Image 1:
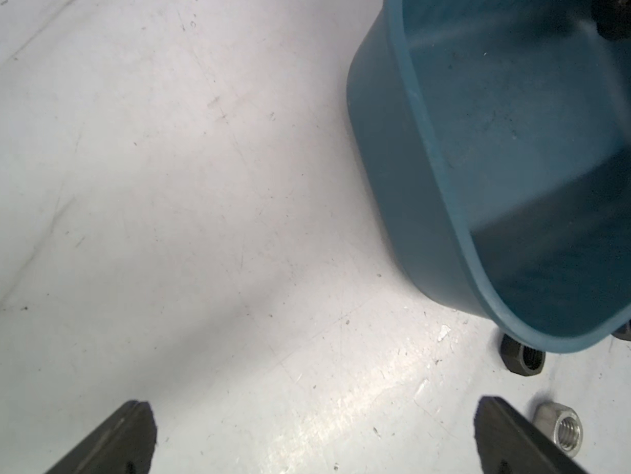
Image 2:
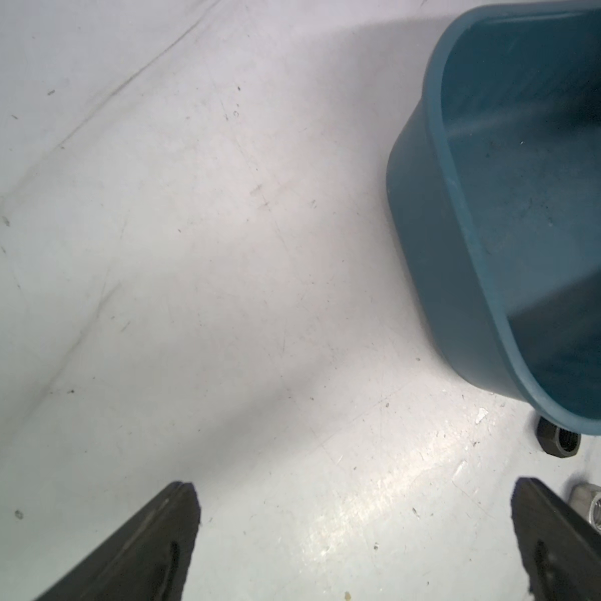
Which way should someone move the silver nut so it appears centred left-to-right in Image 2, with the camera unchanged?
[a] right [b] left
b
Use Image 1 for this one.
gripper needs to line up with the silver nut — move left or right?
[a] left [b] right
b
